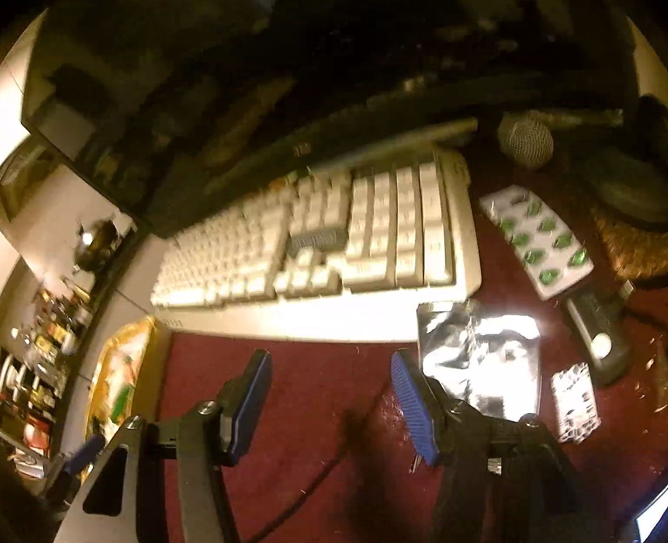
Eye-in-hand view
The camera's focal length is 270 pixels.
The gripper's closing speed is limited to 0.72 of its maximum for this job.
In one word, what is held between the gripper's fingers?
Nothing
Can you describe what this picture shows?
An open gripper reaches over a dark red desk surface with a computer keyboard, a dark screen, a blister pack of green capsules and a shiny silver packet, with cluttered shelves off to the left.
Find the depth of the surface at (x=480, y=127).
211 millimetres
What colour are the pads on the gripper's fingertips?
The pads on the gripper's fingertips are blue.
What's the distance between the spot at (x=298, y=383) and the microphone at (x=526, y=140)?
272 millimetres
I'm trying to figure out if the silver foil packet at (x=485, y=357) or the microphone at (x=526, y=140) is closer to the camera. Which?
the silver foil packet
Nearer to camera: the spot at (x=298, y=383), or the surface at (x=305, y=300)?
the spot at (x=298, y=383)
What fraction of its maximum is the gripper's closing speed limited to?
The closing speed is limited to 0.72 of its maximum.
